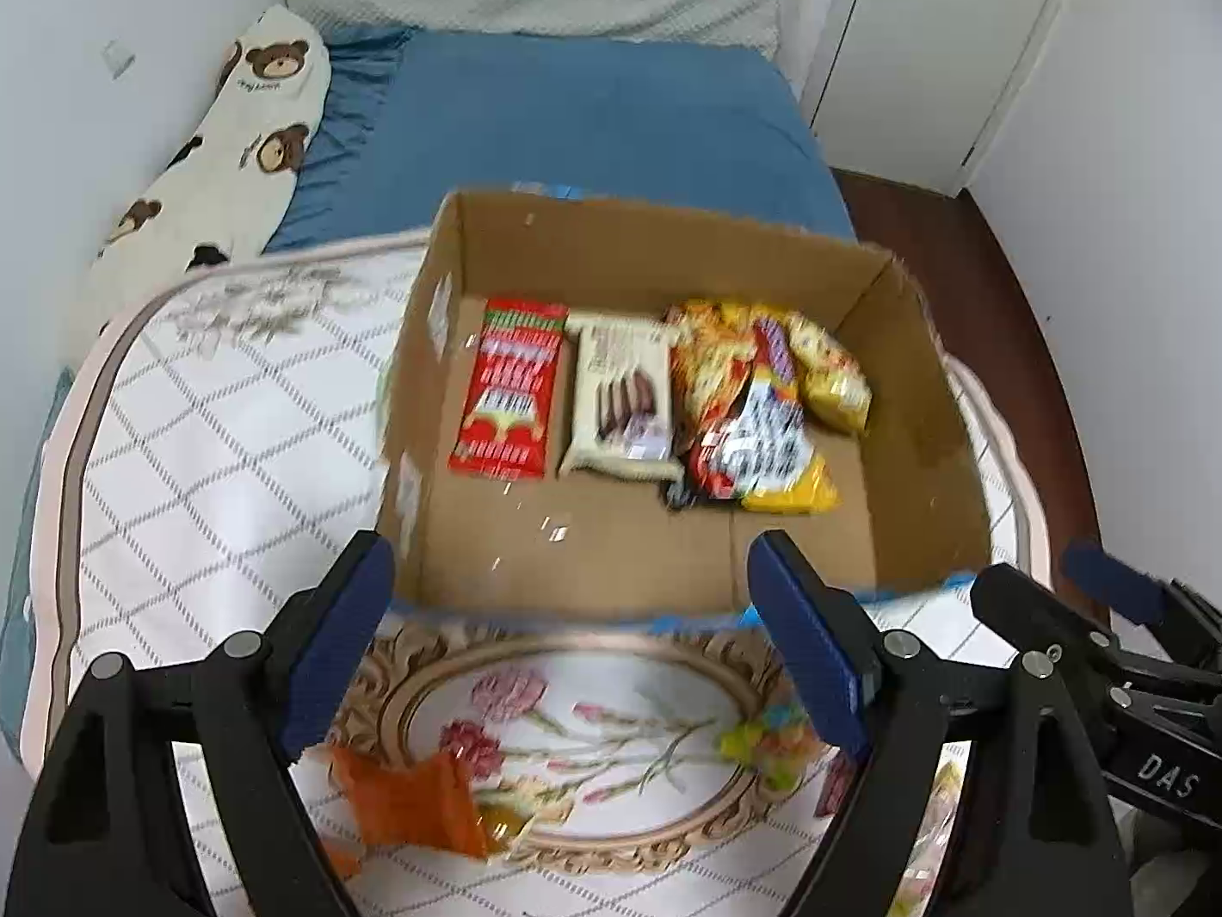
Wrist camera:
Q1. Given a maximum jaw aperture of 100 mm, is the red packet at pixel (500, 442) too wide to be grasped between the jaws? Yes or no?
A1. no

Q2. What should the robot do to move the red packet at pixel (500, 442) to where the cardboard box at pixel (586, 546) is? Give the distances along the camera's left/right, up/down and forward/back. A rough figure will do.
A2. right by 50 mm; down by 59 mm; back by 15 mm

